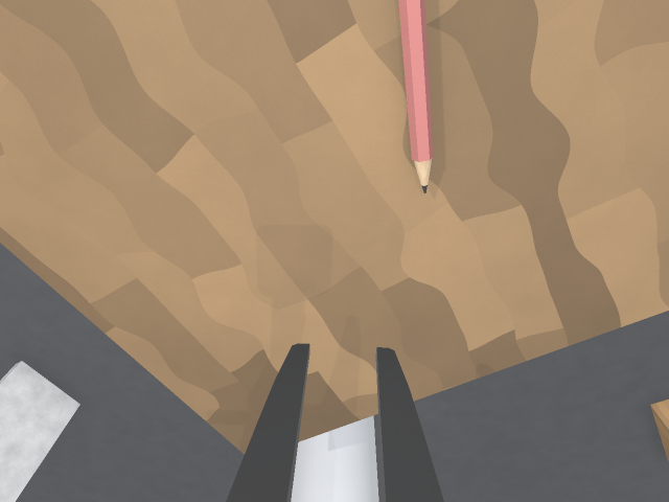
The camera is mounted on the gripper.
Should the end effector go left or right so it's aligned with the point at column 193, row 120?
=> left
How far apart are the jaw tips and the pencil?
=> 0.108 metres
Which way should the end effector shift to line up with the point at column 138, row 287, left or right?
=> left
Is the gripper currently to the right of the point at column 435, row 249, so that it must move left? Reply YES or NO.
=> NO
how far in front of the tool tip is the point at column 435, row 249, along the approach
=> 0.085 metres
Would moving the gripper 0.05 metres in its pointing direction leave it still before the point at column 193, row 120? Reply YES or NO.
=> YES
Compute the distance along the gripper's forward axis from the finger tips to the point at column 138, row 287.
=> 0.082 metres
